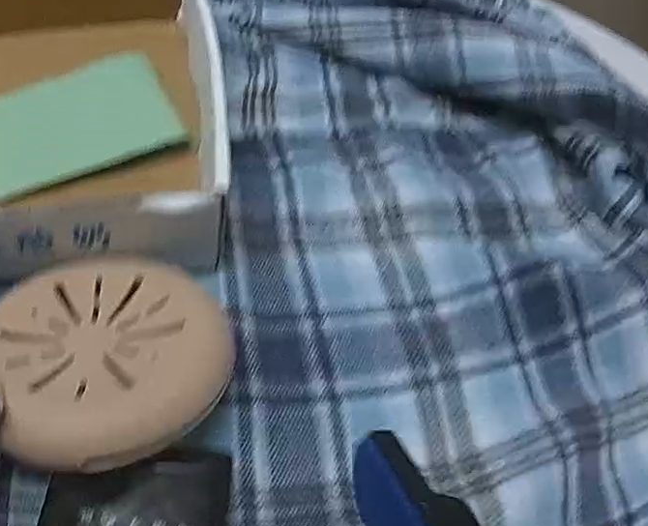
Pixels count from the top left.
Seen from the camera, the spot at pixel (203, 504) lies at a depth of 0.14 m.
Seen from the camera, the spot at pixel (626, 68) lies at a depth of 0.38 m.
Seen from the camera, the spot at pixel (368, 28) lies at a depth of 0.30 m.
Seen from the camera, the spot at pixel (309, 355) lies at a depth of 0.20 m.
Seen from the camera, the spot at pixel (329, 441) lies at a depth of 0.18 m.
Seen from the camera, the spot at pixel (563, 256) lies at a depth of 0.24 m.
Relative to the camera, the spot at pixel (252, 17) sits at a depth of 0.32 m.
